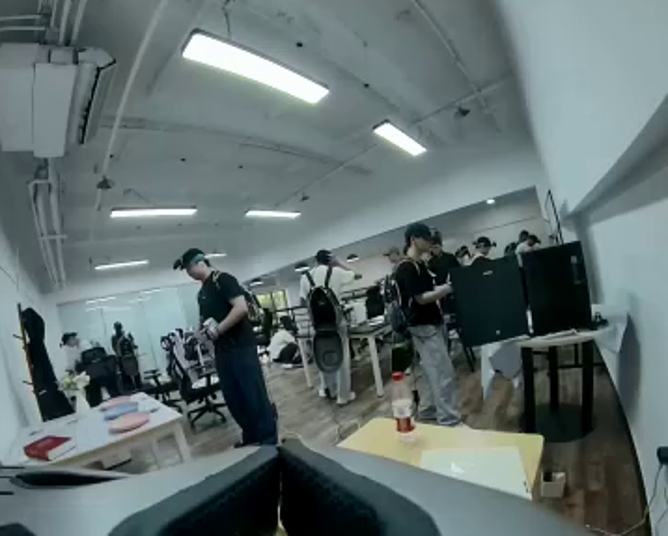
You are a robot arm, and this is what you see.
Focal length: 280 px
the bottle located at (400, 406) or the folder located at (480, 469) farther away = the bottle
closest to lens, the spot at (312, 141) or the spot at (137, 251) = the spot at (312, 141)
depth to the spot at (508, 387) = 2.34 metres
